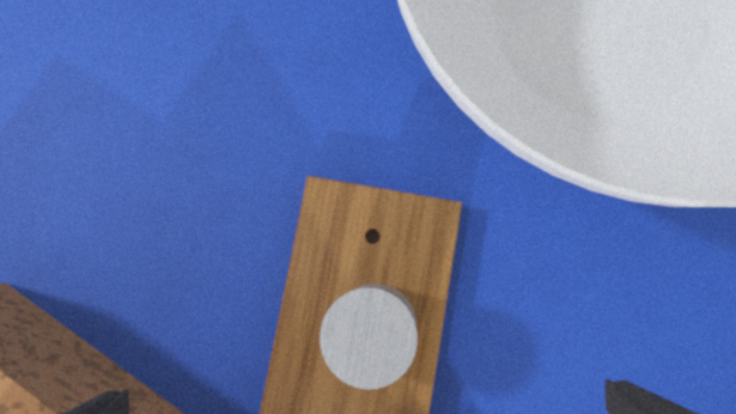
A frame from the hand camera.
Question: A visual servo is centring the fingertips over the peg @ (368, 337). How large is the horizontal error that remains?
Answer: 0.009 m

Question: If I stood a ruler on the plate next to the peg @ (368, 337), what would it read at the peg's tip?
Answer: 0.029 m

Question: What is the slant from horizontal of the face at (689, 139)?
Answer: 51°

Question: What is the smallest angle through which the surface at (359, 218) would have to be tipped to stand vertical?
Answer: 90°

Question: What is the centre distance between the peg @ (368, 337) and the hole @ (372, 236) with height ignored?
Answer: 0.027 m

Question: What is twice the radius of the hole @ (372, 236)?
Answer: 0.005 m

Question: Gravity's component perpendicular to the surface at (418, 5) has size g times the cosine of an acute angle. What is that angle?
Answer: 67°

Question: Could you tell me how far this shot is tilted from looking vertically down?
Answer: 6°

